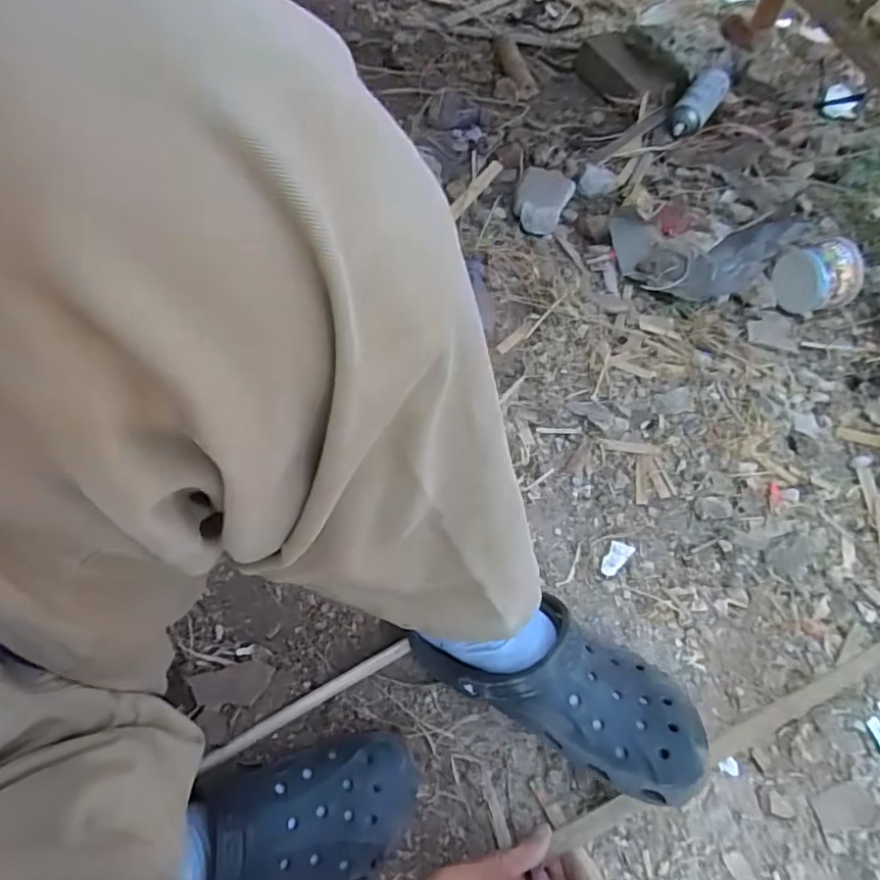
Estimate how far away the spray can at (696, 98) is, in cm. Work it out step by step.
Endpoints: (724, 69), (673, 137)
Actual size ≈ 16.3 cm
Size in pixels = √((724 − 673)² + (137 − 69)²) = 85 px
Focal length ≈ 600 px
Distance = focal length × actual size / size in pixels = 600 × 16.3 / 85 = 115.1 cm
